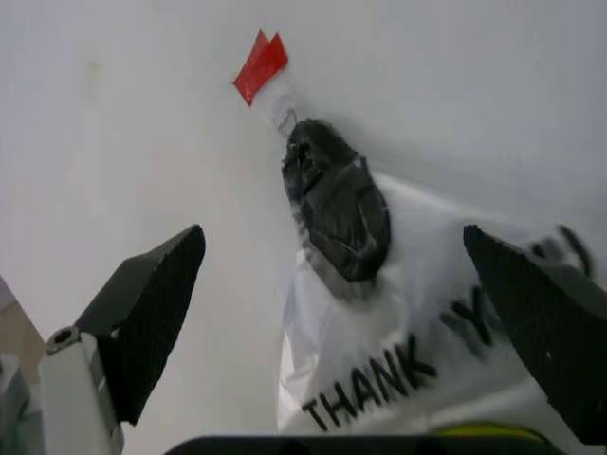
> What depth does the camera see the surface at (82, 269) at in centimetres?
Estimated at 52.8 centimetres.
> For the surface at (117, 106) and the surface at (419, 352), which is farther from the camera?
the surface at (117, 106)
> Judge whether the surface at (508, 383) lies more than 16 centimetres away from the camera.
yes
